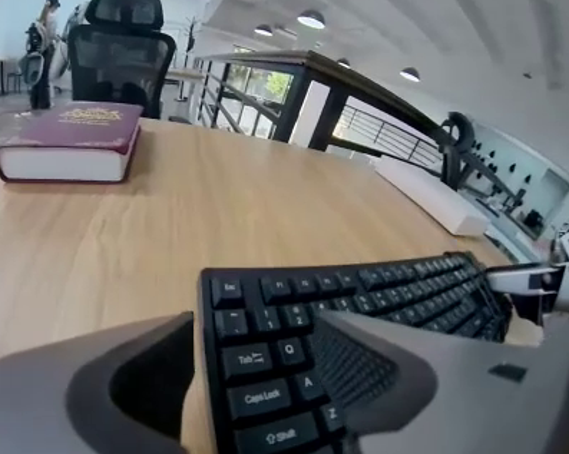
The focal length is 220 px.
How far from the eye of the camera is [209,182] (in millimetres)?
273

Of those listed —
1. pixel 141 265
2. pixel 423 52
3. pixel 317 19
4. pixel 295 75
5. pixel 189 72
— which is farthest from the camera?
pixel 423 52

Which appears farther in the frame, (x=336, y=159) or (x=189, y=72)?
(x=189, y=72)

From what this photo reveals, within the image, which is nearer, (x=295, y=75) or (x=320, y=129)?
(x=295, y=75)

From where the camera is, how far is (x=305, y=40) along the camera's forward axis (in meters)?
5.426

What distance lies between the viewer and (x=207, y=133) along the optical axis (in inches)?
16.79

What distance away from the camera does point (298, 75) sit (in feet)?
1.799

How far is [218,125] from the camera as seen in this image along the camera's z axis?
167.8 centimetres

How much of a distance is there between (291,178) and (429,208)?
1.256 ft

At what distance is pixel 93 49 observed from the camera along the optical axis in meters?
0.523

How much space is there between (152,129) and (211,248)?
1.096 ft

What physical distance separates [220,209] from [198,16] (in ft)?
18.087

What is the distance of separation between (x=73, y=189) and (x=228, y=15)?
7639 mm

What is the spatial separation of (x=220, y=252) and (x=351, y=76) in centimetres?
69.4

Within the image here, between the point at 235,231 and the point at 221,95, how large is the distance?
5.715 feet

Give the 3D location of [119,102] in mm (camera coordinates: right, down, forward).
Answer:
(-765, -585, 730)

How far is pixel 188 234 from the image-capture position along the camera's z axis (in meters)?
0.192

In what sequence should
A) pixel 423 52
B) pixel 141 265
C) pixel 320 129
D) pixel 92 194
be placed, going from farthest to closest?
pixel 423 52 → pixel 320 129 → pixel 92 194 → pixel 141 265

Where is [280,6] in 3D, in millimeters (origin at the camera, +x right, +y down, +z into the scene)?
(123, -6327, 4410)

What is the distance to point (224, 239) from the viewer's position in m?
0.205

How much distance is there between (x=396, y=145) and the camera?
5.885m

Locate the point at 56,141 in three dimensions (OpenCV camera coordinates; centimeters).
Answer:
(-24.5, -9.0, 14.4)
